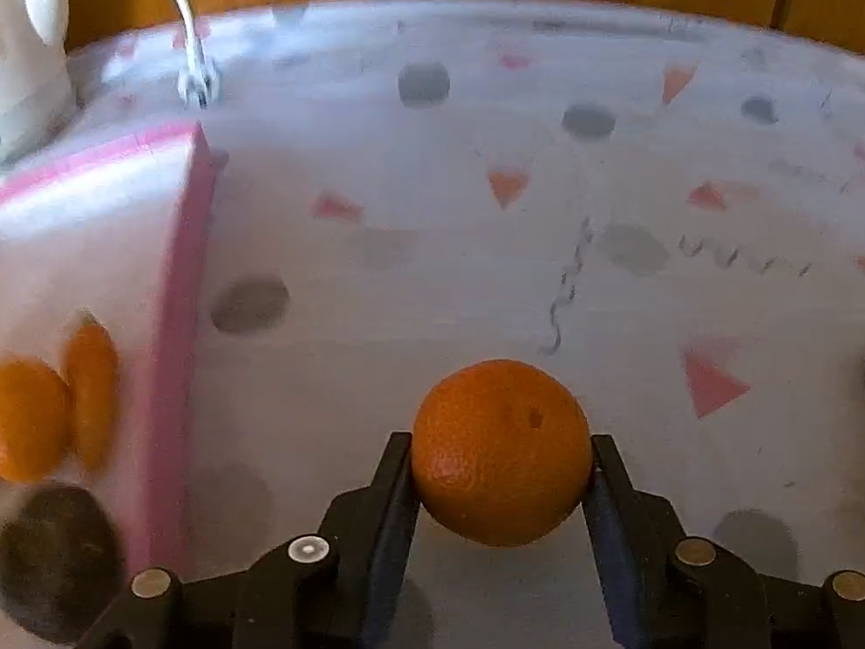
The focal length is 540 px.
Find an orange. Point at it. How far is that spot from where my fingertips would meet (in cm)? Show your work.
Where the fingertips would meet: pixel (497, 445), depth ~ 13.1 cm
Orange: pixel (500, 440), depth ~ 9.5 cm
Ahead = object depth - fingertip depth = 9.5 - 13.1 = -3.6 cm
Right of the fingertips ~ 0.1 cm
Down from the fingertips ~ -1.0 cm
Total distance = sqrt(ahead**2 + right**2 + down**2) = sqrt((-3.6)**2 + 0.1**2 + (-1.0)**2) = 3.7 cm
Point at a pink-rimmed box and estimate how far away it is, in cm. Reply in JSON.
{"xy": [103, 228], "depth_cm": 20.4}
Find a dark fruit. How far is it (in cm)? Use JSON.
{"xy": [78, 558], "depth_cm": 8.7}
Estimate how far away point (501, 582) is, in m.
0.119
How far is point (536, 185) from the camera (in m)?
0.248
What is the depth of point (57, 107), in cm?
29.2
